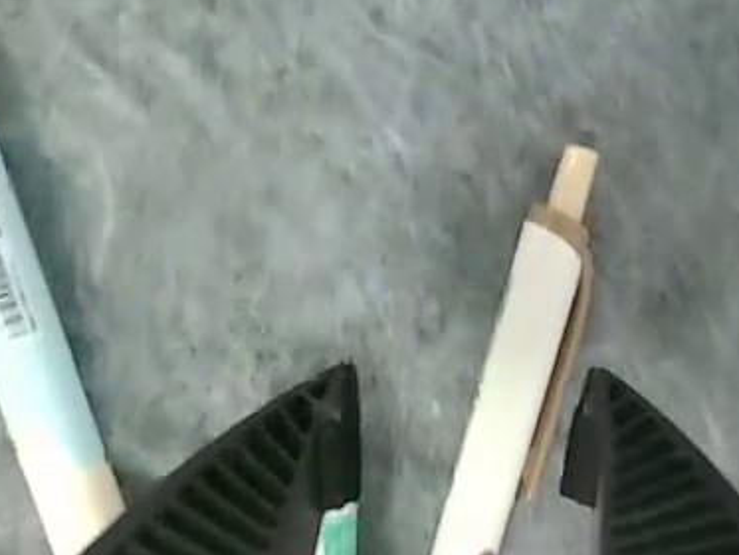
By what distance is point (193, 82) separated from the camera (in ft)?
0.48

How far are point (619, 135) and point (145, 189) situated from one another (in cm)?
7.8

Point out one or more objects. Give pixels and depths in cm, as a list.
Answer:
- beige pen (510, 375): 14.0 cm

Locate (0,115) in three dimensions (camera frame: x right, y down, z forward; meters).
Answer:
(-0.060, -0.026, 0.151)

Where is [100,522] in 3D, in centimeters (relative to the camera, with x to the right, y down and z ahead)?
(-4.4, 4.0, 15.1)

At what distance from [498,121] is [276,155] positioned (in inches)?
1.45

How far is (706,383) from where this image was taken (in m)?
0.15

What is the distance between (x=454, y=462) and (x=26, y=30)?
100 millimetres

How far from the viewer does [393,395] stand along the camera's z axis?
151mm

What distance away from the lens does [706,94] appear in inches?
5.52

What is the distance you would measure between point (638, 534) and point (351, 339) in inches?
2.58

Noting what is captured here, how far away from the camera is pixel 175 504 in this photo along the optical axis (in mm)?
103

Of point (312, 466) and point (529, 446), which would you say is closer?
point (312, 466)

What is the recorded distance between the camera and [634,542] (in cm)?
9.5

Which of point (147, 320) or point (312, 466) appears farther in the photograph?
point (147, 320)

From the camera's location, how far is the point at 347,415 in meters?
0.13

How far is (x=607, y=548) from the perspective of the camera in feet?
0.31
